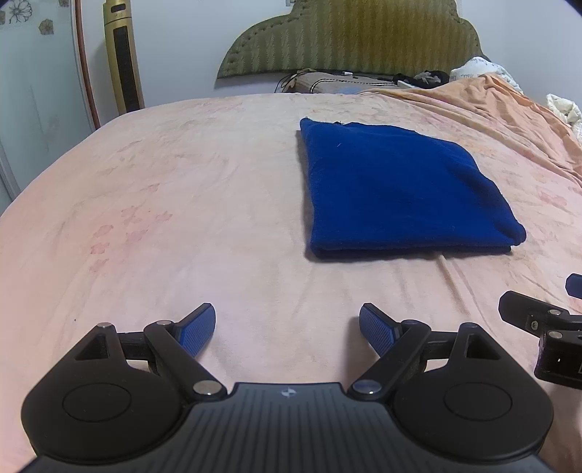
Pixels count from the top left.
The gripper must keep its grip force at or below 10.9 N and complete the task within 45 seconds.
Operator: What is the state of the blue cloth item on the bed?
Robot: It is folded and lying flat.
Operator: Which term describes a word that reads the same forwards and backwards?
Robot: A palindrome
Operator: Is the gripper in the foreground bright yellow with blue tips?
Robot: No, its body is black.
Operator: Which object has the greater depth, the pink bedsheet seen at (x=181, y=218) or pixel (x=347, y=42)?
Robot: pixel (x=347, y=42)
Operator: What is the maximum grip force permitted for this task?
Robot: 10.9 N
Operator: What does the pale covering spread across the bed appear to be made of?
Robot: It appears to be made of thin fabric.
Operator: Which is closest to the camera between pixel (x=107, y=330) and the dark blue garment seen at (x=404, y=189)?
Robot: pixel (x=107, y=330)
